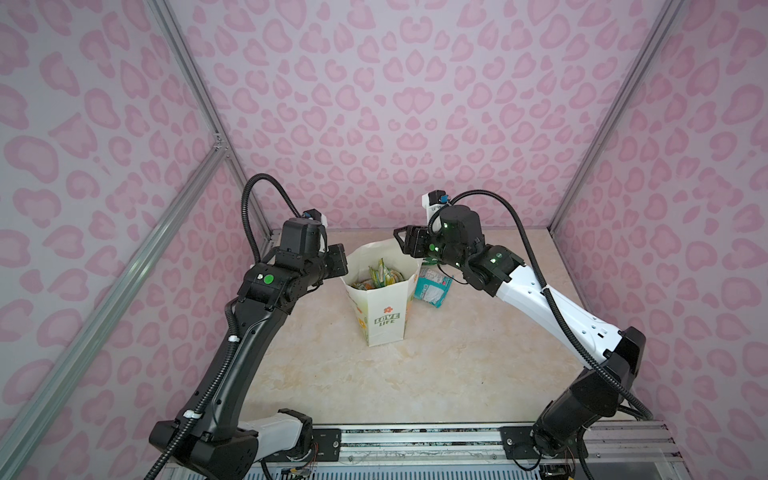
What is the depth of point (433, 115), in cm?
92.4
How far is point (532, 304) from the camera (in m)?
0.489
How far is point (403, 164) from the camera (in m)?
1.046
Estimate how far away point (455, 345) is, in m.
0.918
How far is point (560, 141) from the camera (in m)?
0.985
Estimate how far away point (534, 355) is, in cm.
89.6
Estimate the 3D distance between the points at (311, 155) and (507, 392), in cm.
95.1
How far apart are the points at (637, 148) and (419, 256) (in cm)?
73.6
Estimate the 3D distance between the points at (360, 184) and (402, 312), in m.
0.519
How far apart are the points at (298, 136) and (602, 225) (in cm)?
104.7
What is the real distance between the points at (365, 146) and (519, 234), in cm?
61.9
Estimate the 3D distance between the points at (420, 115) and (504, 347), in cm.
75.9
